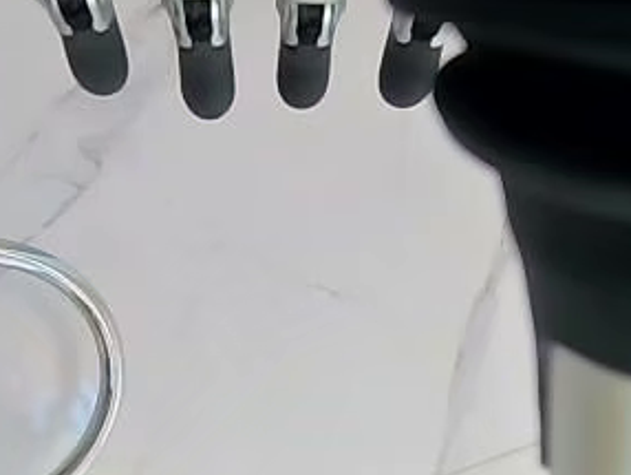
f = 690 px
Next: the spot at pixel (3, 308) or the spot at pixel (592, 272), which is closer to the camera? the spot at pixel (592, 272)
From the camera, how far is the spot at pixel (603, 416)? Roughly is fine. 3 inches
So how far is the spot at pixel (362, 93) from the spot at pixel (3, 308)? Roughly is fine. 18 inches
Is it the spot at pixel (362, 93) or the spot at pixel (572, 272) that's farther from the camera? the spot at pixel (362, 93)
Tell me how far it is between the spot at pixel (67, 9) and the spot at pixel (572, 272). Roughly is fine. 5 inches
